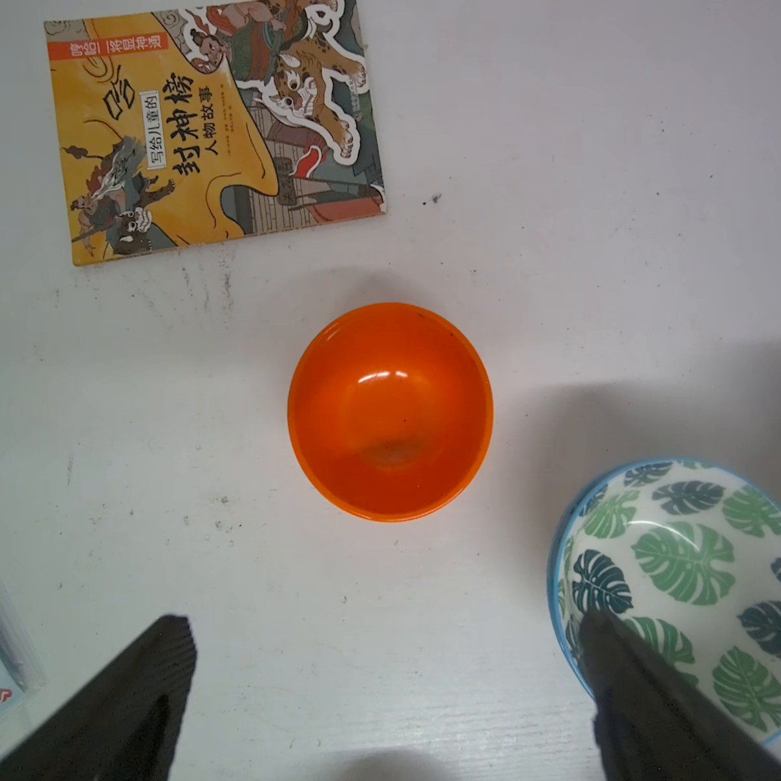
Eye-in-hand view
**What's the approach-axis offset to the orange bowl @ (388,402) from the fingertips in mm? Just the number.**
186

**How far does the green leaf bowl @ (679,548) lie from the point of view of this shot in mm? Just the number.**
249

**Does the end effector need a leftward or rightward shift to align with the book?**
left

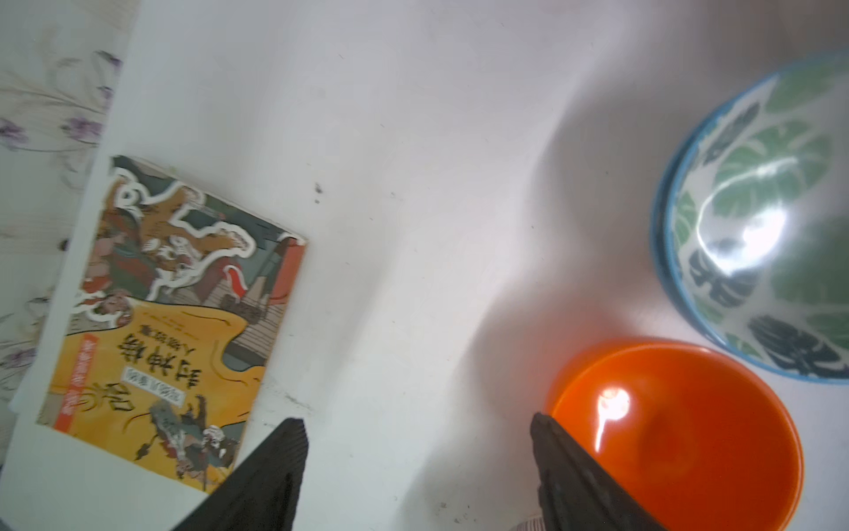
**What's the approach-axis offset to the orange bowl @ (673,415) from the fingertips in mm? Just the number.**
55

**Does the end effector need a leftward or rightward shift to align with the orange bowl?**
right

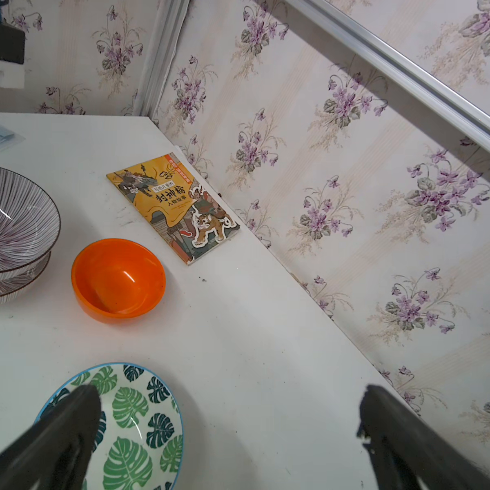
**What's the approach-axis offset to the orange bowl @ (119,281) from the fingertips in mm? Just the number.**
258

**Does the end effector need a leftward or rightward shift to align with the orange bowl?**
left

